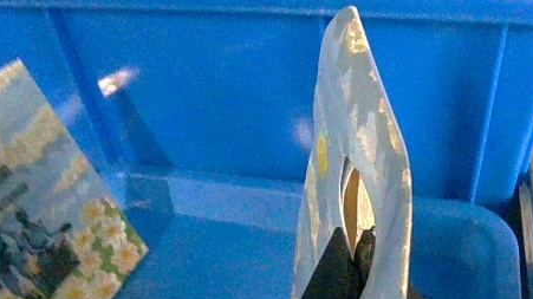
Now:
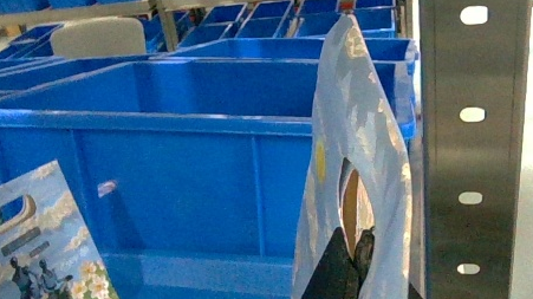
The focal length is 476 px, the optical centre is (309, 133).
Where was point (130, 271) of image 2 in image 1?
[156, 197]
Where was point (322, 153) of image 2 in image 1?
moved
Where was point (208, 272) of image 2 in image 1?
[258, 204]
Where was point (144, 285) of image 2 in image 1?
[175, 217]
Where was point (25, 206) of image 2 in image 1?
out of view
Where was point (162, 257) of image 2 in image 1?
[195, 181]
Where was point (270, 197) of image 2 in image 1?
hidden
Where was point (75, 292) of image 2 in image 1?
[77, 244]
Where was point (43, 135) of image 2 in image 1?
[9, 16]
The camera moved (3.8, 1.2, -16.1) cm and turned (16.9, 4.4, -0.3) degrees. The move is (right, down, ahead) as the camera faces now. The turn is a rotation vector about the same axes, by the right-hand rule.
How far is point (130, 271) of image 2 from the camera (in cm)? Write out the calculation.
Match in image 1: (156, 197)
Lens distortion: small
Without the rotation = (156, 197) rotated by (-16.9, -4.4, 0.3) degrees = (97, 354)
Disparity in y = 354 - 271 = 83 px
Pixels from centre = 354 - 133 = 221 px
Depth = (focal length × move down - pixels from centre × move ahead) / disparity = (476 × 1.2 - 221 × (-16.1)) / 83 = (571.2 - (-3558.1)) / 83 = 4129.3 / 83 = 49.8 cm
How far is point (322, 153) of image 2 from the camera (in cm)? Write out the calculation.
Match in image 1: it moved, so can't triangulate
Depth by eye ≈ 13.0 cm
